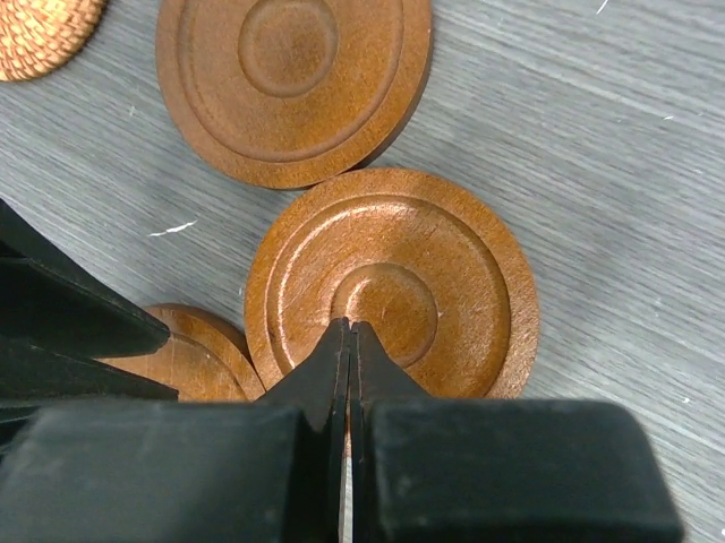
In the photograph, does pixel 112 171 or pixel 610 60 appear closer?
pixel 610 60

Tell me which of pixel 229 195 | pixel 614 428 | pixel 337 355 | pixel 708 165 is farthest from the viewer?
pixel 229 195

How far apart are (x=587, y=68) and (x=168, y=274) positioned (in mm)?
182

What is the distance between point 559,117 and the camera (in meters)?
0.152

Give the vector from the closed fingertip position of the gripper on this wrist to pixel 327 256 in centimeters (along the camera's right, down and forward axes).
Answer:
(-0.9, -2.6, 1.9)

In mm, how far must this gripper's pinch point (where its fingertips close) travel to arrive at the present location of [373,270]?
27

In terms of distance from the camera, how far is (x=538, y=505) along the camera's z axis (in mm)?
29

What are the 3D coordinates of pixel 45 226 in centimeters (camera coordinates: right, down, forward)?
(-14.9, -2.4, 21.1)

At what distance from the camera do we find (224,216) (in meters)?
0.187

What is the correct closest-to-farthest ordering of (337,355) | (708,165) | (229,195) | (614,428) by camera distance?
(614,428) < (337,355) < (708,165) < (229,195)

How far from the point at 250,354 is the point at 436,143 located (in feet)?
0.354

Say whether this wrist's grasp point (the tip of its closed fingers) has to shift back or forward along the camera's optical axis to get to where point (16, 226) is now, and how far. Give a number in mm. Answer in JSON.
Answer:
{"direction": "back", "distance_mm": 32}

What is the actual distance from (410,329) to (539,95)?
3.71 inches

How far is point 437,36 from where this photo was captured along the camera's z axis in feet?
0.526

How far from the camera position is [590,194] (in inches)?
5.98

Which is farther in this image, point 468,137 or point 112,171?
point 112,171

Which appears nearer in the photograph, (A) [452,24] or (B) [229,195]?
(A) [452,24]

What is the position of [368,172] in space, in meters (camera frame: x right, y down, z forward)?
(0.004, -0.037, 0.160)

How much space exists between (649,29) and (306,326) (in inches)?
6.11

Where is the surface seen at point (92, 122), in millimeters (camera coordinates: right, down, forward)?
(-120, -70, 200)

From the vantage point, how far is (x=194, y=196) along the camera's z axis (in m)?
0.190

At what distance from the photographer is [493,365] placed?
15.5 cm

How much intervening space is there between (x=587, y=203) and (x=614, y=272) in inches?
1.00

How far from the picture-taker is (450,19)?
159 millimetres

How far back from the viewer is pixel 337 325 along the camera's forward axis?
13.6 centimetres

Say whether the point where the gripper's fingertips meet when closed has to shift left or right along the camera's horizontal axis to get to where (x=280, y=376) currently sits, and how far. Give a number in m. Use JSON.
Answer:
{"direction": "left", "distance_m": 0.027}

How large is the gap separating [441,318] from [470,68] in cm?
9.0
